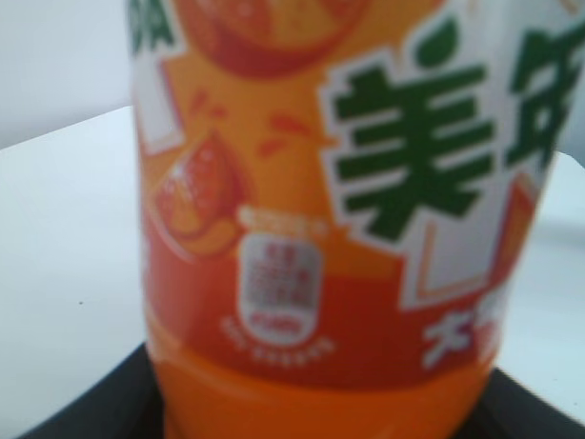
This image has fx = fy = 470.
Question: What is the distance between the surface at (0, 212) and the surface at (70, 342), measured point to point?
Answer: 14.1 centimetres.

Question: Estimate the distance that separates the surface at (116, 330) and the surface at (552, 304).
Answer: 22.5 centimetres.

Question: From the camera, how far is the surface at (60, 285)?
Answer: 23.5 centimetres.

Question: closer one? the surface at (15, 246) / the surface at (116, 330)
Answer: The surface at (116, 330).

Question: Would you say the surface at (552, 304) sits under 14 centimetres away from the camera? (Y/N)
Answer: N.

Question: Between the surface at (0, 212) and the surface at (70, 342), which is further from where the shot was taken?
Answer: The surface at (0, 212).

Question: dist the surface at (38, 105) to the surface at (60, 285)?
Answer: 40.3 centimetres.

